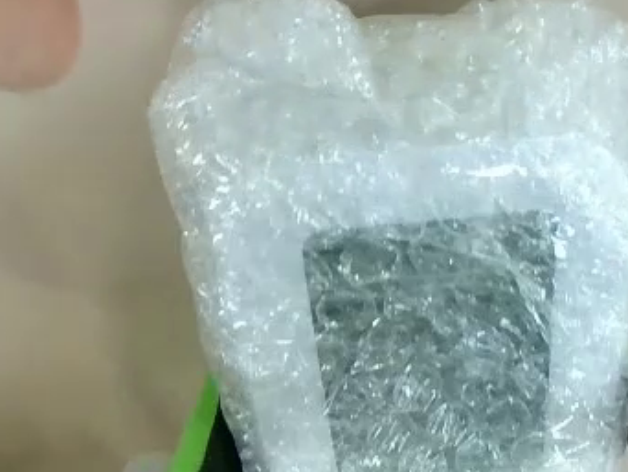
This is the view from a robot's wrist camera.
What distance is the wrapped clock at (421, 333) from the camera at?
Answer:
4.2 inches
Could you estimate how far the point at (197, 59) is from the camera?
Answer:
3.9 inches
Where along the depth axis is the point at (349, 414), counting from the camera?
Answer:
4.5 inches
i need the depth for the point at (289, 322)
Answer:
4.2 inches
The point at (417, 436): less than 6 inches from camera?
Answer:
Yes
